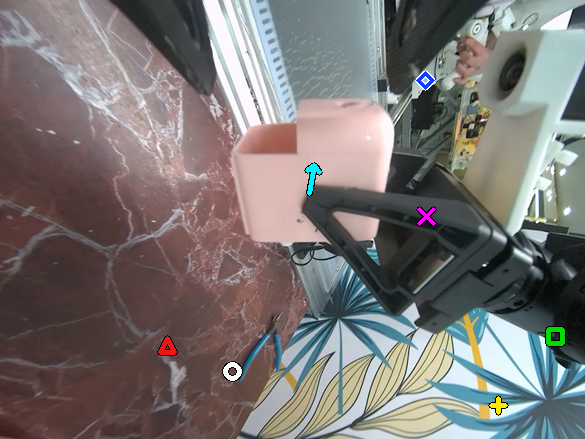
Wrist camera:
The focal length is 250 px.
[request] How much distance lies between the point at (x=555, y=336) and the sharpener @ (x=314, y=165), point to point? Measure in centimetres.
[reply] approx. 17.1 centimetres
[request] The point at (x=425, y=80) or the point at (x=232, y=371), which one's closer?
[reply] the point at (x=232, y=371)
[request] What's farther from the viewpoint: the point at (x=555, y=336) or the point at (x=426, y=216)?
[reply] the point at (x=555, y=336)
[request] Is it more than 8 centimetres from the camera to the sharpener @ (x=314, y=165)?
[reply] yes
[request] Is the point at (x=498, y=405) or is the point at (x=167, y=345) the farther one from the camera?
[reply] the point at (x=498, y=405)
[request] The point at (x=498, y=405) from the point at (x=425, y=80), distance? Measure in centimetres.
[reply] approx. 91.0 centimetres
